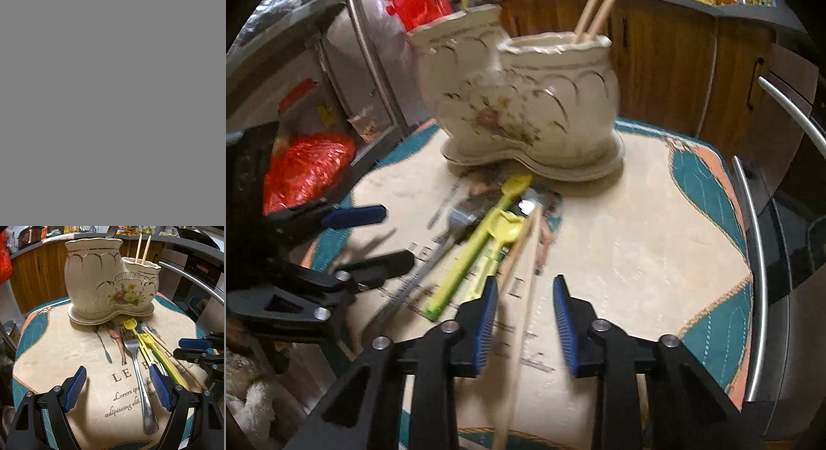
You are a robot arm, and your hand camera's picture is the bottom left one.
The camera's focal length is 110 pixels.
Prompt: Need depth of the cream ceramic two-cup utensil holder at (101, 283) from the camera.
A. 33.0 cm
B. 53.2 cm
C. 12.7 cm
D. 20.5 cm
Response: C.

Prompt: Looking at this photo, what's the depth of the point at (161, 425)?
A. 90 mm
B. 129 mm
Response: A.

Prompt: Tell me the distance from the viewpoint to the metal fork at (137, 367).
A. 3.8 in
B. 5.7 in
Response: B.

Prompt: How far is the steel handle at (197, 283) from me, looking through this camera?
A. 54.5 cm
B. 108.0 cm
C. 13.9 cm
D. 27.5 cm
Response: D.

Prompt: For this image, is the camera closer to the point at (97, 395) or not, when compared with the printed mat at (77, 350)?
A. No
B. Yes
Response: B.

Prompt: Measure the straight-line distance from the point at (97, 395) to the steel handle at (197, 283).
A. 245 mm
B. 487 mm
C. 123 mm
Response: B.

